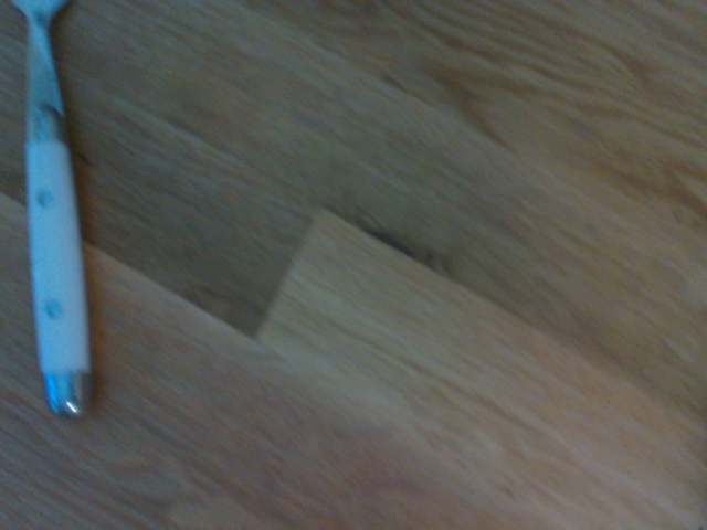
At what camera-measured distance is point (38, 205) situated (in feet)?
0.76

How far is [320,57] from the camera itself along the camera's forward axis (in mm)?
246

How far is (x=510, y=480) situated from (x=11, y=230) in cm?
19.3

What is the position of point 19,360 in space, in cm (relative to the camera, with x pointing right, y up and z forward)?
(-11.5, -3.5, 23.2)

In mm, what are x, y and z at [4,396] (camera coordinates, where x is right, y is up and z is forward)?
(-120, -47, 232)

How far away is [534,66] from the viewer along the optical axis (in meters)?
0.24

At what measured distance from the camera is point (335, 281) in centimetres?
23.4

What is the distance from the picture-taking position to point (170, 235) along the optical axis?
0.24 m

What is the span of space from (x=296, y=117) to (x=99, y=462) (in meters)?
0.14

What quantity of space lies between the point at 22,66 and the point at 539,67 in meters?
0.19

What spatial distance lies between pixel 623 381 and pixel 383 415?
3.18 inches

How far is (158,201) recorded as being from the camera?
0.782ft

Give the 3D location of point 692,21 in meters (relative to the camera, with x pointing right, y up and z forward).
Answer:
(0.122, 0.086, 0.244)

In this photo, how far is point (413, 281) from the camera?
0.762ft

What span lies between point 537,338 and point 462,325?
0.084 feet

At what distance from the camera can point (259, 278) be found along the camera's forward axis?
234 mm

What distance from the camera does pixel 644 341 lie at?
22.7cm

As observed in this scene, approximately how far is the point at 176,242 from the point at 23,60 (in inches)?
3.55
